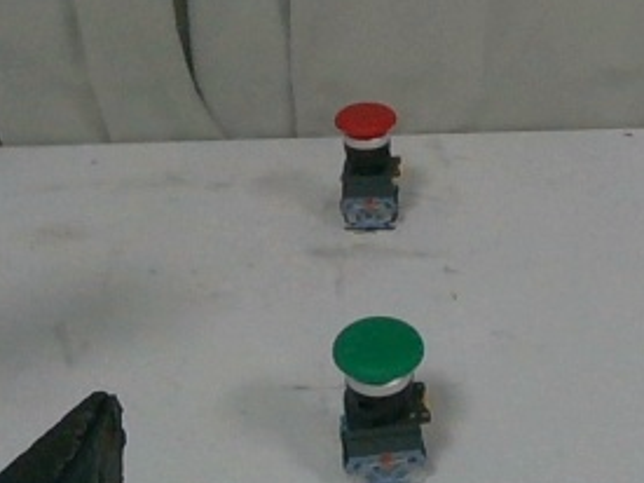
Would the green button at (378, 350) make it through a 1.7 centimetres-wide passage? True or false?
False.
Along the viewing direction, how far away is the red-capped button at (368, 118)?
About 57.6 centimetres.
